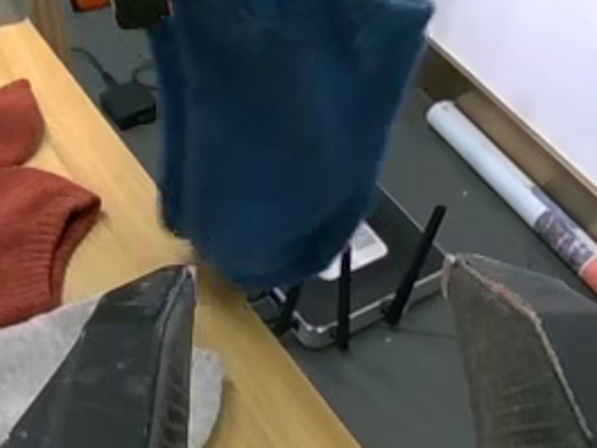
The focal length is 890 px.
Query: Which sits in front relative to the camera, the spot at (586, 381) or the spot at (229, 240)?
Result: the spot at (586, 381)
Query: For this image, determine the depth of the spot at (229, 295).
Result: 0.388 m
Query: Estimate depth: the spot at (73, 283).
Result: 0.388 m
